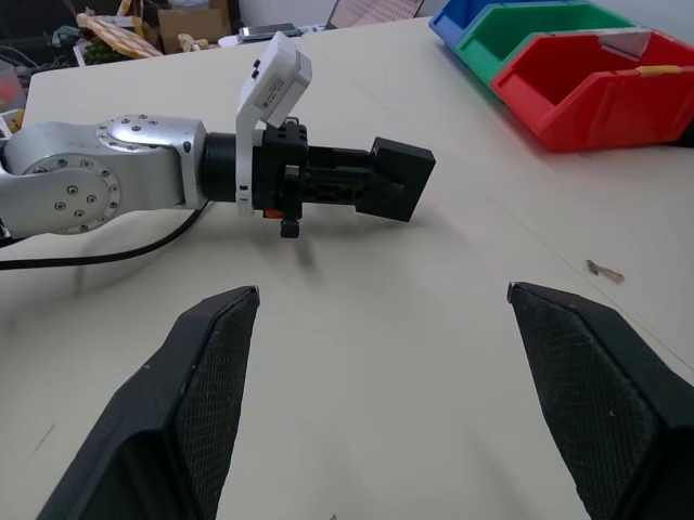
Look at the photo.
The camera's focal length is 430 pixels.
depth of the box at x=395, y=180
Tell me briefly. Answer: Looks like 300 mm.
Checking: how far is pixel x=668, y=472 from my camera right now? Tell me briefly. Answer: About 58 mm from the camera.
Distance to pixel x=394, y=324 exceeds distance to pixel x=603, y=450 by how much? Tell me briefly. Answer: Roughly 203 mm.
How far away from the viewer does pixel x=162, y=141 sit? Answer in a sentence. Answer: It's roughly 262 mm from the lens.
